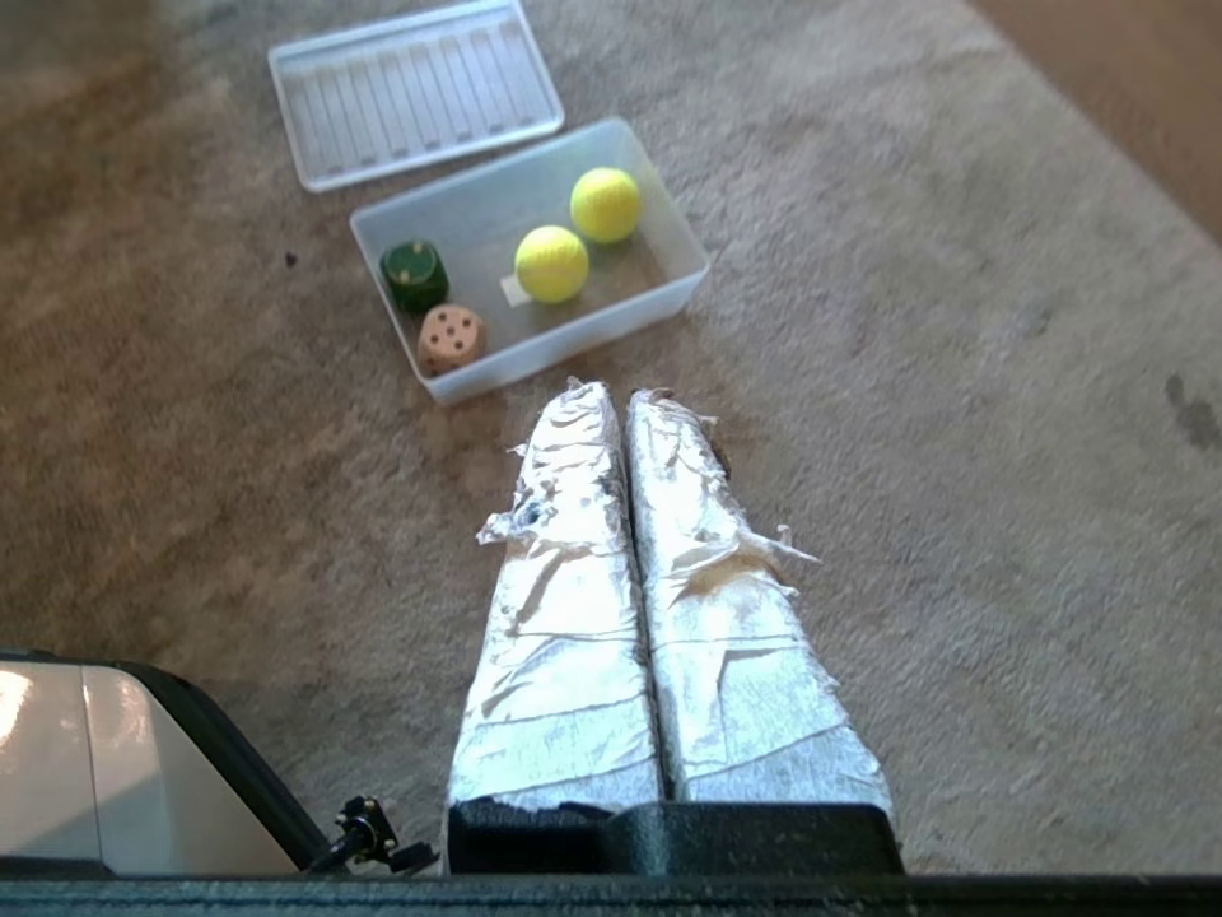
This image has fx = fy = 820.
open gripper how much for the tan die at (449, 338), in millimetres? 58 mm
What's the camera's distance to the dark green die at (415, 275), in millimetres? 710 mm
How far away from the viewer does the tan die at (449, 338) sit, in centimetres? 69.2 cm
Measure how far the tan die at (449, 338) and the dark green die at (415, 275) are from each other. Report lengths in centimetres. 6.8 cm
